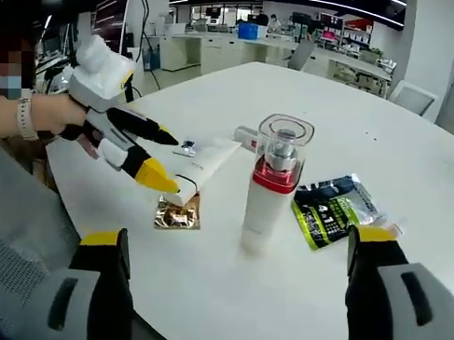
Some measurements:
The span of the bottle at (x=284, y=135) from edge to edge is 3.6 cm.
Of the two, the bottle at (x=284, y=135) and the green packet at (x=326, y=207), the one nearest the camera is the bottle.
